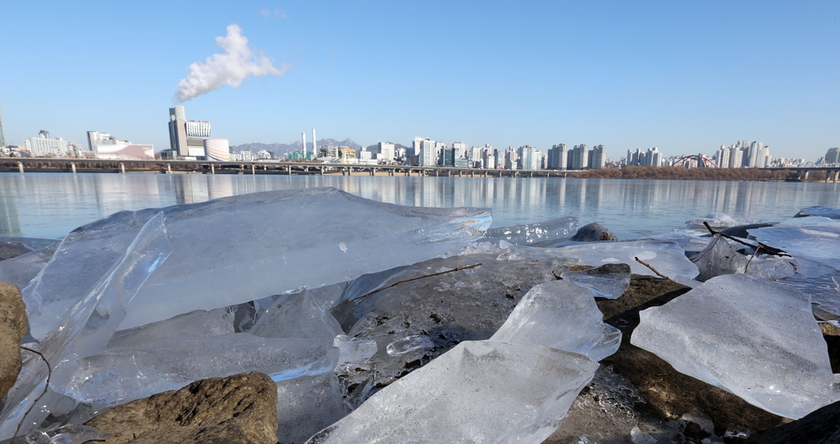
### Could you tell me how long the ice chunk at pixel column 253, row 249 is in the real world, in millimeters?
883

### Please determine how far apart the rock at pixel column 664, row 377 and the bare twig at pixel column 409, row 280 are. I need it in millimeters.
471

